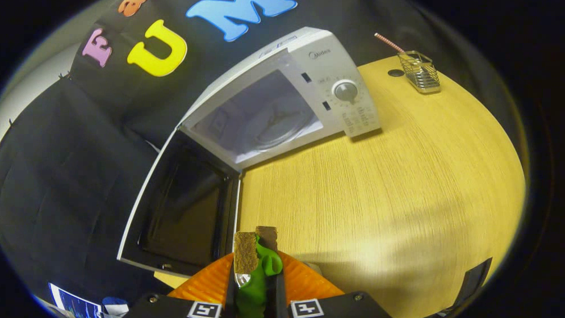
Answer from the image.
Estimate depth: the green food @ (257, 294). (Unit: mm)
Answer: 76
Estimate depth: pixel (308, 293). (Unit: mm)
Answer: 71
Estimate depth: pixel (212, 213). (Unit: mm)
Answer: 341
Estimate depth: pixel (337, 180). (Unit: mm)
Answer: 337
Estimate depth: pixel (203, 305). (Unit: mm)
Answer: 49
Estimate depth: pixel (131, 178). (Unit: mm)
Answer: 817
